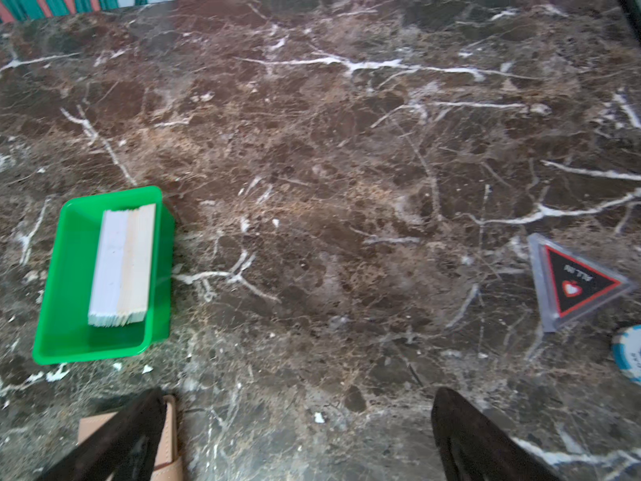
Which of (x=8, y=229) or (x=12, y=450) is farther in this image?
(x=8, y=229)

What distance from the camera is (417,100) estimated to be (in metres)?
0.295

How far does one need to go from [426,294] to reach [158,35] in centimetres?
44.4

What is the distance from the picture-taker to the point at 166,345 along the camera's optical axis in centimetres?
22.1

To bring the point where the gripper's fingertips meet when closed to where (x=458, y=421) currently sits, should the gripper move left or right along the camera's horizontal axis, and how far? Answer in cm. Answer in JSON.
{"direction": "right", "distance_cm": 4.9}

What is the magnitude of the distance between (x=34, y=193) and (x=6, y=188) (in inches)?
1.62

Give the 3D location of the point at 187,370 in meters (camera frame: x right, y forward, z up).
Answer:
(-0.112, 0.214, -0.103)

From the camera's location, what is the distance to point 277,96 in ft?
1.006

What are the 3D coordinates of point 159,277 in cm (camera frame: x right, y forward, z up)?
(-13.7, 21.6, -3.0)

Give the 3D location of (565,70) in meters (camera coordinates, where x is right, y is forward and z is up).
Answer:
(0.242, 0.298, 0.158)

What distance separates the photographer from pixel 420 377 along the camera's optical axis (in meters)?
0.209

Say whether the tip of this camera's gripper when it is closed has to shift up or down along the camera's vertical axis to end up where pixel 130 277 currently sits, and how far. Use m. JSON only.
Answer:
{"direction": "up", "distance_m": 0.026}

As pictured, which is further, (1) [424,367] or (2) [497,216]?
(2) [497,216]

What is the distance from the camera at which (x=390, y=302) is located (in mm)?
228

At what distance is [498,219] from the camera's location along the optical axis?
249 mm

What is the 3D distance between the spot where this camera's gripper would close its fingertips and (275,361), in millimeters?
132

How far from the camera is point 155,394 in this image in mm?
82

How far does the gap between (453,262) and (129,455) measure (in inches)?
9.39

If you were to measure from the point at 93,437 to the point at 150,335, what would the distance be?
141 mm

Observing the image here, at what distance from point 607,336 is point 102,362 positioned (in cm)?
40.3

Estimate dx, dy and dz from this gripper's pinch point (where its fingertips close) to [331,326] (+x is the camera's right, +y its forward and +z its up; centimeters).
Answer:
(1.8, 13.1, -1.3)

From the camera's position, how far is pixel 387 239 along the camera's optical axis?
0.246 metres

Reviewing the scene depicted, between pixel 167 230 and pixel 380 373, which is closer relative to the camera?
pixel 380 373

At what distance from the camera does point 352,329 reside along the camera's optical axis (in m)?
0.222

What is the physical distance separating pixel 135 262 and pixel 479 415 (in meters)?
0.229
